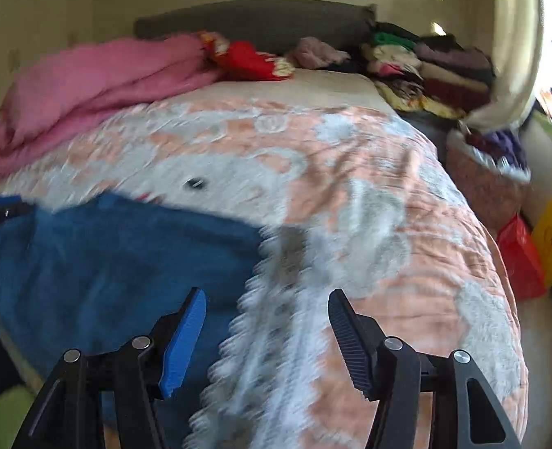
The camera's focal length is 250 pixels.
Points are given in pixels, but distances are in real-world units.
The spot at (289, 350) is how far from the spot at (98, 271)? Reply in plain English.
Close to 192 mm.
What is the direct line distance between the spot at (224, 431) and the spot at (359, 74)? Reply in plain English.
Just about 1738 mm.
Would you say the spot at (289, 350) or the spot at (98, 271) is farther from the camera? Reply in plain English.
The spot at (98, 271), I'd say.
Report the depth value at the spot at (411, 312). Reply in plain English.
Estimated at 185 mm.
Compute the depth of the spot at (253, 259) in camera coordinates. Reply in plain English.
The depth is 208 mm.
